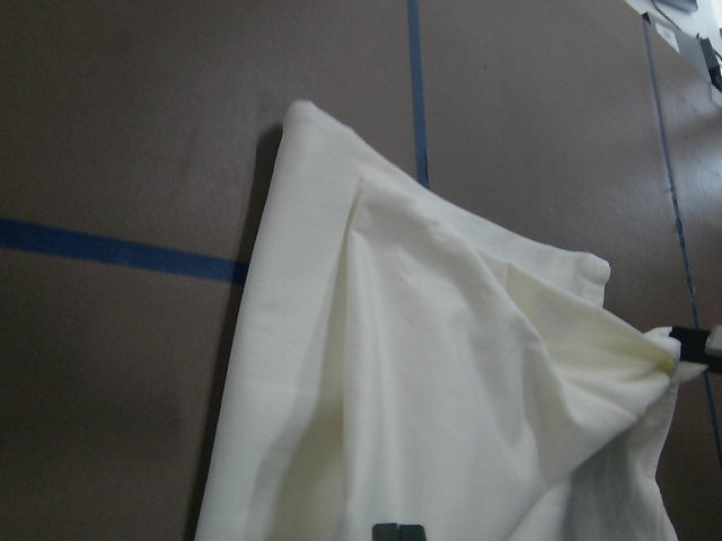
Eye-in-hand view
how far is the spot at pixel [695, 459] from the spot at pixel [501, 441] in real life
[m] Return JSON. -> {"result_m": 0.317}
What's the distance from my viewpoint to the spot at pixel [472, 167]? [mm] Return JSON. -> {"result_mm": 357}
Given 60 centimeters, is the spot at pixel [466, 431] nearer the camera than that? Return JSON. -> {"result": true}
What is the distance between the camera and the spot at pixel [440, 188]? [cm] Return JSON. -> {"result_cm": 33.0}
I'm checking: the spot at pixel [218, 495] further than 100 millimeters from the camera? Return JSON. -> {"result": true}
